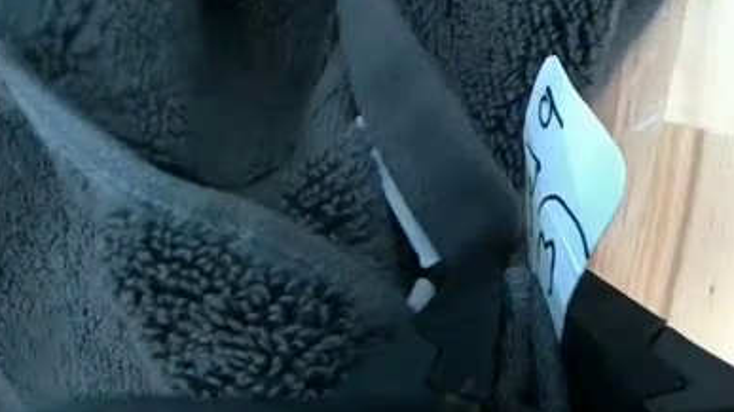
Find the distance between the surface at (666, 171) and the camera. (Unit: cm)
20.1 cm.
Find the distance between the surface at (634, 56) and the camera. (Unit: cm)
20.3 cm.
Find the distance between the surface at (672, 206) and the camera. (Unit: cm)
20.1 cm.
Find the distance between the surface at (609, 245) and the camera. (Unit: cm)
20.5 cm.
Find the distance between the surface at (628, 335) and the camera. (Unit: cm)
6.9 cm.
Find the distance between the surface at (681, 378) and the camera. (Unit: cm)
5.9 cm.
